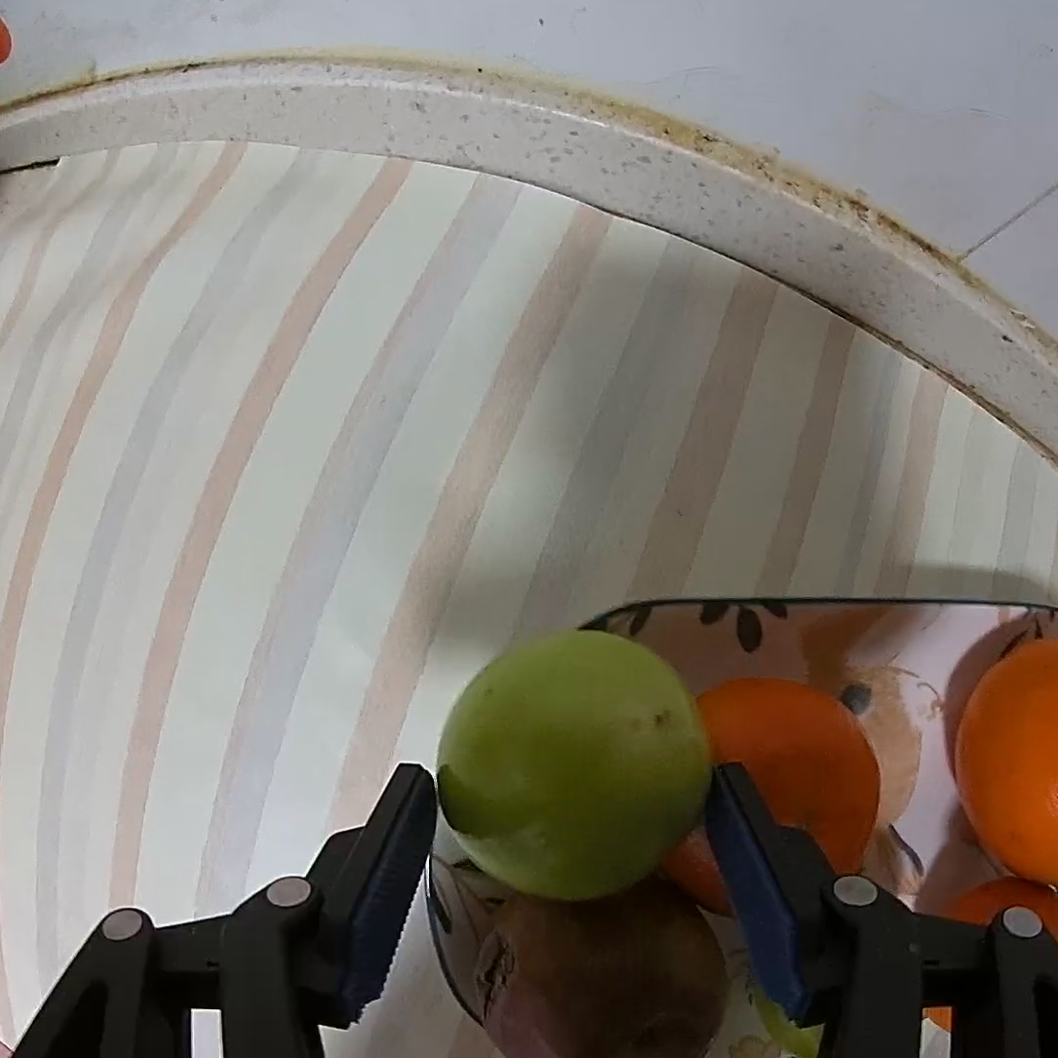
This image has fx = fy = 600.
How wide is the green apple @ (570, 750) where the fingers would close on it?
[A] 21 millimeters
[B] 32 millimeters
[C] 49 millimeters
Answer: [C]
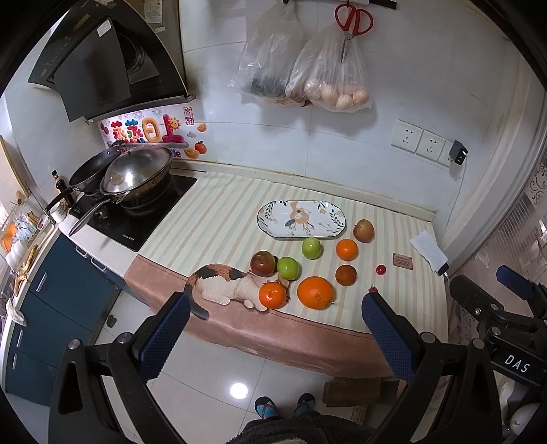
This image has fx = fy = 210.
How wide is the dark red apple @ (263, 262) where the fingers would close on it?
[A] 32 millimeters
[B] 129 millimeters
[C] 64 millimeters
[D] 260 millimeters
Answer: [C]
